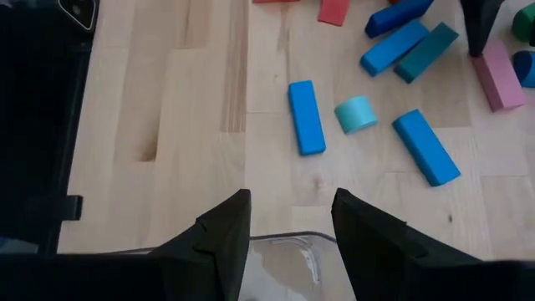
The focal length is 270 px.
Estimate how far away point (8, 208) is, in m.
0.279
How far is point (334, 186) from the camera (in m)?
0.271
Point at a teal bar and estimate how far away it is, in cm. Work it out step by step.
Location: (435, 43)
Edge pixels: (401, 76), (451, 28)
Size in pixels = √((451 − 401)² + (76 − 28)²) = 69 px
Real size ≈ 7.6 cm
Distance from the camera = focal length × real size ÷ size in pixels = 270 × 7.6 ÷ 69 = 29.7 cm
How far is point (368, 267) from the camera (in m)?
0.077
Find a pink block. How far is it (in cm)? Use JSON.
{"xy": [493, 65], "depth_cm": 27.8}
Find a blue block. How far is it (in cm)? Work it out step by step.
Location: (435, 163)
Edge pixels: (403, 115), (447, 181)
Size in pixels = √((447 − 403)² + (181 − 115)²) = 79 px
Real size ≈ 7.4 cm
Distance from the camera = focal length × real size ÷ size in pixels = 270 × 7.4 ÷ 79 = 25.3 cm
